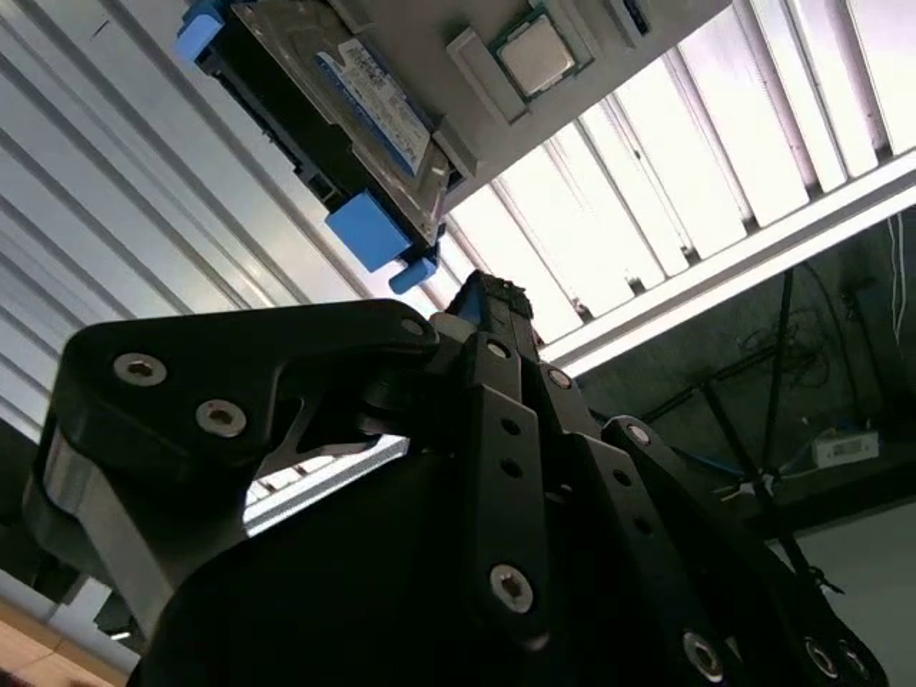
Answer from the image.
Question: Of the small square silver chip at 533,55 and the disk, how many sit further right in the photo than the disk: one or none?
Answer: one

Question: Suppose something hits the small square silver chip at 533,55 on the side next to the disk. Does the small square silver chip at 533,55 move left or right in the image?
Answer: right

